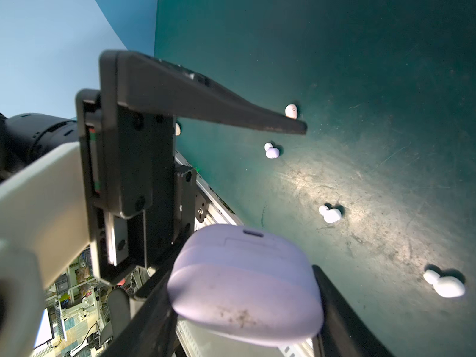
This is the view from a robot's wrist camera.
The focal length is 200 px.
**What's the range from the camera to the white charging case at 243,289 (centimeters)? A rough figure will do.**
Maybe 7 centimeters.

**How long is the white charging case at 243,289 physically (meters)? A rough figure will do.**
0.05 meters or so.

